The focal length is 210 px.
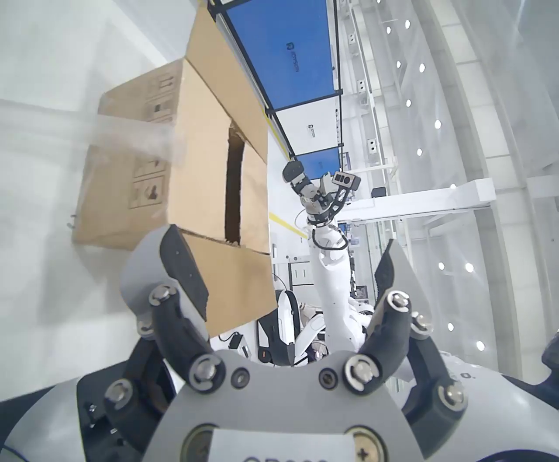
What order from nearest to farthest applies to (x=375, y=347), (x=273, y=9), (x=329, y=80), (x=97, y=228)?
(x=375, y=347), (x=97, y=228), (x=273, y=9), (x=329, y=80)

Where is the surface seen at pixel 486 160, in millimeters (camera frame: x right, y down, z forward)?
(3828, -1349, 3727)

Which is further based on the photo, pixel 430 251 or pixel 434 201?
pixel 430 251

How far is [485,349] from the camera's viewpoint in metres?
4.235

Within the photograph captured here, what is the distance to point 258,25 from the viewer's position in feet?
6.603

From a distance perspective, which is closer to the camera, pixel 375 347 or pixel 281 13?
pixel 375 347

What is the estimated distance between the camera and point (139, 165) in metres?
0.243

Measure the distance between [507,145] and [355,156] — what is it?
3291mm

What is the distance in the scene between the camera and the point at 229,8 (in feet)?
6.030

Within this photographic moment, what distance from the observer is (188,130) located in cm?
25.5

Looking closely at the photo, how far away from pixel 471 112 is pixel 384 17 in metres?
4.111

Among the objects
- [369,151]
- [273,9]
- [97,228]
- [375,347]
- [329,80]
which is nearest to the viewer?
[375,347]

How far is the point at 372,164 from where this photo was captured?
6.089 m

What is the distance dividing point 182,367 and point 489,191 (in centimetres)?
534.5

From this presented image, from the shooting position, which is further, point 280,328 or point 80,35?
point 280,328

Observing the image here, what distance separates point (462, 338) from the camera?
15.981ft

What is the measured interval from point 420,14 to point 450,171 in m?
3.832

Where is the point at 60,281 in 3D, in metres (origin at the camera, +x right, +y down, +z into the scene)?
(-0.278, 0.062, 0.240)

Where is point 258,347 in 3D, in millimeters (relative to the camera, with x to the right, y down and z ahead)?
(-262, 1136, 2010)

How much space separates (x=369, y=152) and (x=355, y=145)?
470mm

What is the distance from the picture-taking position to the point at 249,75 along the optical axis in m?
2.554

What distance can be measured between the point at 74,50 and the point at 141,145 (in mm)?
240

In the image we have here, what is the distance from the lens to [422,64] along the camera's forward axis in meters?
4.793
